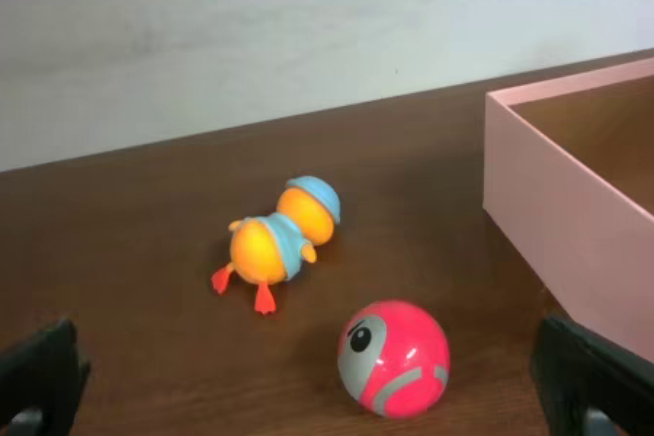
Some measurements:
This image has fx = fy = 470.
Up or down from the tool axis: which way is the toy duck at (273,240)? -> For pointing at the toy duck at (273,240), the required vertical shift in the gripper's own frame is down.
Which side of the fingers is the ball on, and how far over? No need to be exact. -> The lateral offset of the ball from the gripper fingertips is 39 millimetres right.
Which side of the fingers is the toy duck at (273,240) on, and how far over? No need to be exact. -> The lateral offset of the toy duck at (273,240) from the gripper fingertips is 28 millimetres left.
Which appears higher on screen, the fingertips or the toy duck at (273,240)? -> In the shot, the toy duck at (273,240) appears higher than the fingertips.
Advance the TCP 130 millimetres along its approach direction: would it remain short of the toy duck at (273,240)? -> Yes
